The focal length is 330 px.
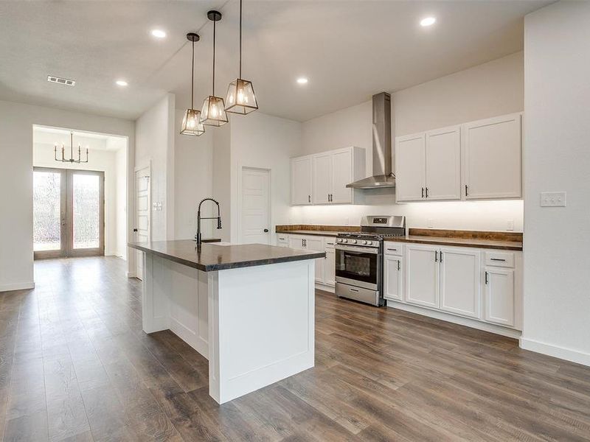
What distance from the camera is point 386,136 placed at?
5002 mm

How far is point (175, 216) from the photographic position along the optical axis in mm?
5899

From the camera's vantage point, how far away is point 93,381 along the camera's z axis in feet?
8.05

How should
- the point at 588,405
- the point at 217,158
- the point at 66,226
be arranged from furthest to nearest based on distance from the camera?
the point at 66,226, the point at 217,158, the point at 588,405

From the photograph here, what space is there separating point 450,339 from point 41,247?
10007 mm

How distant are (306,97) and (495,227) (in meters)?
3.23

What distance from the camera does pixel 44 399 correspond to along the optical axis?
2212 mm

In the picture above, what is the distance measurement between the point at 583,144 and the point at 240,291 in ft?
9.79

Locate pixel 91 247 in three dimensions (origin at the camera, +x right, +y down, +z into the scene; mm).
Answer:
(-5848, 770, 9520)

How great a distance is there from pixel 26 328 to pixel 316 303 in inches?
132

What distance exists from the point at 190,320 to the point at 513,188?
11.6 feet

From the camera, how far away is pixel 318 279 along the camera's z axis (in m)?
5.49

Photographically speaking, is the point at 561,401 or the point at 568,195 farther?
the point at 568,195

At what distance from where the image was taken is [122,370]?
2.63 m

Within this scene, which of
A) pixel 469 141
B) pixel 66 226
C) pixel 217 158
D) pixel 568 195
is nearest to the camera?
pixel 568 195

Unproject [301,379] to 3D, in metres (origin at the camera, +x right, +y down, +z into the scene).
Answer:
(0.05, 1.18, 2.49)

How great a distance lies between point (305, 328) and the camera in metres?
2.65

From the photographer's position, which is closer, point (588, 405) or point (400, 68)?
point (588, 405)

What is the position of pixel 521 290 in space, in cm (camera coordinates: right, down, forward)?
(214, 66, 318)

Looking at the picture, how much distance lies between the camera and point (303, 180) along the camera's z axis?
20.2 ft

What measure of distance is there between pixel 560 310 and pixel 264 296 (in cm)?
254

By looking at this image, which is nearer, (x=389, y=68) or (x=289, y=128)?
(x=389, y=68)

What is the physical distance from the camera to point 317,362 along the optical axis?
2.76 m
